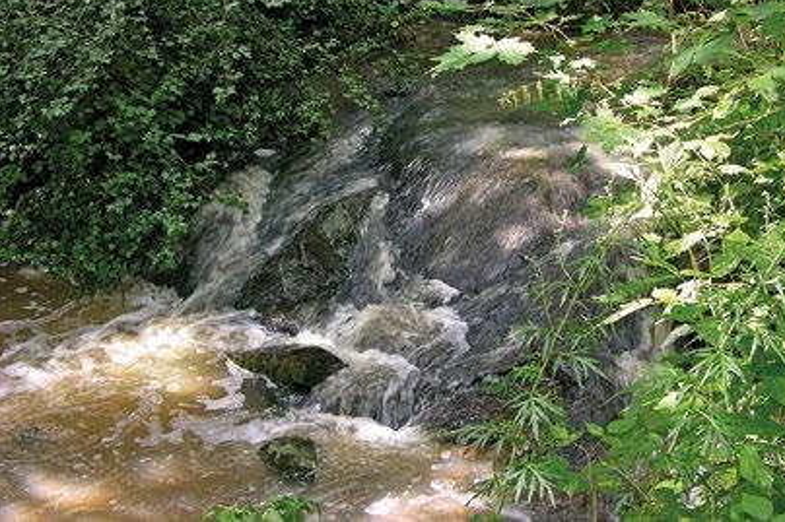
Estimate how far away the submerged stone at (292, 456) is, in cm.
440.6
